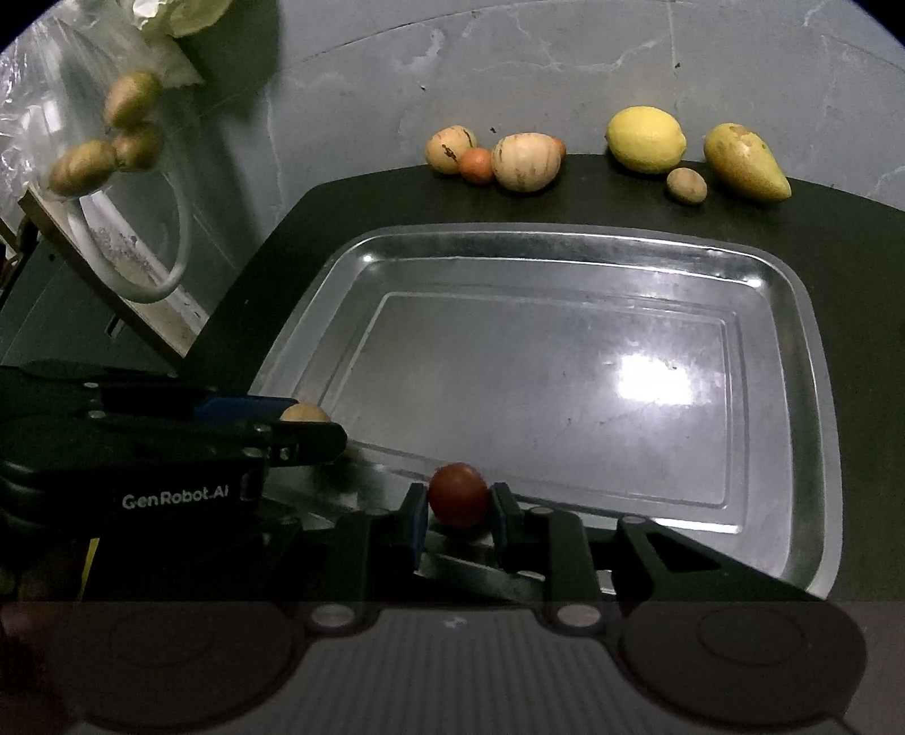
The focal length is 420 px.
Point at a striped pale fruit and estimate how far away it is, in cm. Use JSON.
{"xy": [526, 161], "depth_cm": 22.8}
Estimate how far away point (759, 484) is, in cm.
14.0
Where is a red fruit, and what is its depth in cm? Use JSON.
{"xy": [459, 495], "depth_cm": 12.8}
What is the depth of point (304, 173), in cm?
39.5
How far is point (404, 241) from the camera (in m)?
0.249
